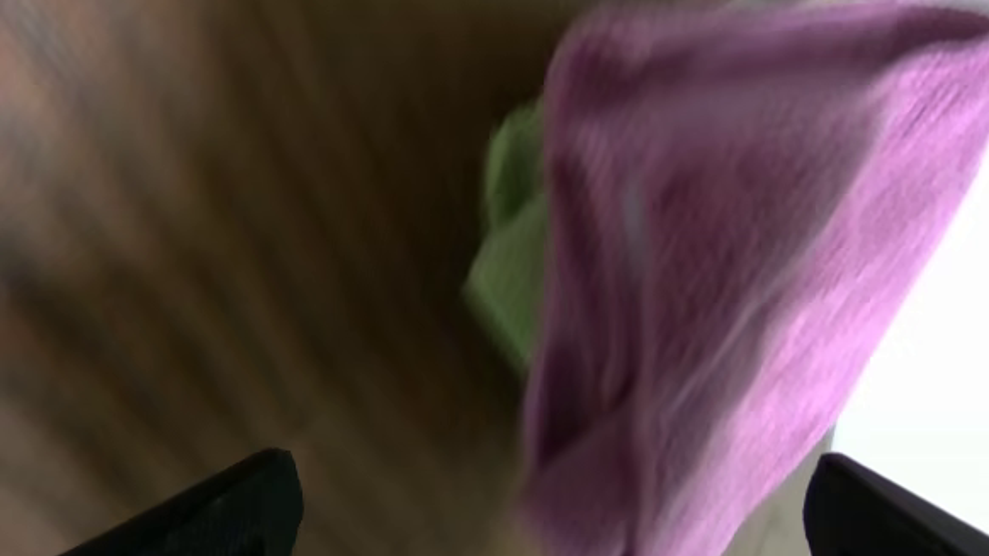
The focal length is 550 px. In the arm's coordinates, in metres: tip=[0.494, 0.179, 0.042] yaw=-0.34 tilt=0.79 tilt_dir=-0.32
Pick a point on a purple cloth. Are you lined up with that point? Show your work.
Purple cloth: pixel (768, 130)
Where the gripper would land if it went straight down: (391, 362)
Offset right in the picture ≈ 0.053 m
Offset up in the picture ≈ 0.053 m
Picture right, in the arm's axes = (cos(yaw), sin(yaw)) = (cos(-0.34), sin(-0.34)) = (0.943, -0.333)
Picture up, in the arm's axes = (-sin(yaw), cos(yaw)) = (0.333, 0.943)
Move = offset right × picture right + offset up × picture up = 0.053 × (0.943, -0.333) + 0.053 × (0.333, 0.943) = (0.068, 0.032) m
Target = tip + move = (0.494, 0.179) + (0.068, 0.032) = (0.562, 0.211) m
Length of the move = √(0.068² + 0.032²) = 0.075 m
Lined up (within 0.02 m)? 0.075 ≥ 0.02, so no
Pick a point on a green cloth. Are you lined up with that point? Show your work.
Green cloth: pixel (503, 288)
Where the gripper would land if it went straight down: (391, 362)
Offset right in the picture ≈ 0.021 m
Offset up in the picture ≈ 0.017 m
Picture right, in the arm's axes = (cos(yaw), sin(yaw)) = (cos(-0.34), sin(-0.34)) = (0.943, -0.333)
Picture up, in the arm's axes = (-sin(yaw), cos(yaw)) = (0.333, 0.943)
Move = offset right × picture right + offset up × picture up = 0.021 × (0.943, -0.333) + 0.017 × (0.333, 0.943) = (0.025, 0.009) m
Target = tip + move = (0.494, 0.179) + (0.025, 0.009) = (0.519, 0.188) m
Length of the move = √(0.025² + 0.009²) = 0.027 m
Lined up (within 0.02 m)? 0.027 ≥ 0.02, so no
